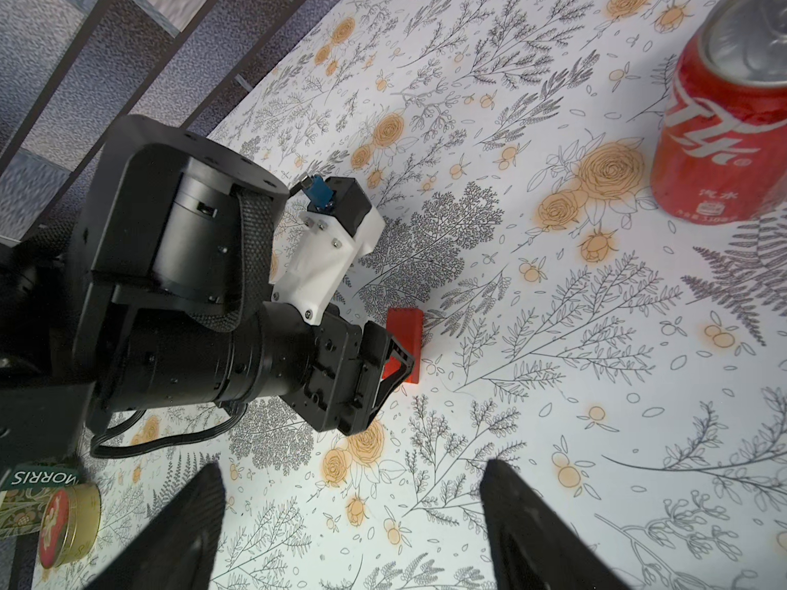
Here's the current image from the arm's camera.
Distance of the red soda can at 750,122 from the gripper fingertips (cm)? Use a full sentence.
The straight-line distance between the gripper tips and the red soda can at 750,122 is 21.5 cm.
Distance of the red block at 405,328 from the gripper fingertips (cm)? Use a full sentence.
The straight-line distance between the gripper tips and the red block at 405,328 is 21.0 cm.
